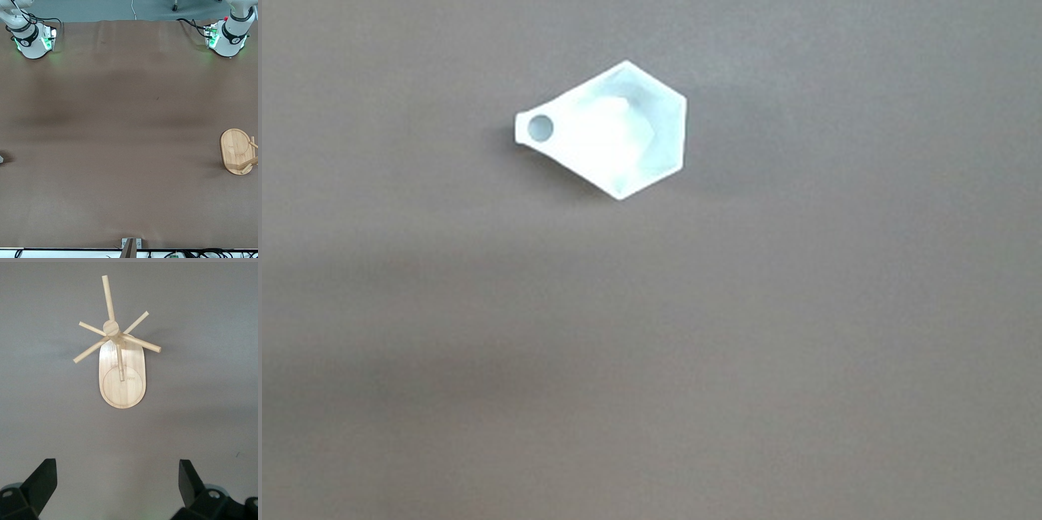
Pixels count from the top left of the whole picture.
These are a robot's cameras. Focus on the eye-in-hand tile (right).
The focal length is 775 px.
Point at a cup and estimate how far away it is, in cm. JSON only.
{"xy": [609, 132], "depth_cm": 57.1}
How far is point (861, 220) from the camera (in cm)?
59.1
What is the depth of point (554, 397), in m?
0.621
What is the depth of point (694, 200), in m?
0.594
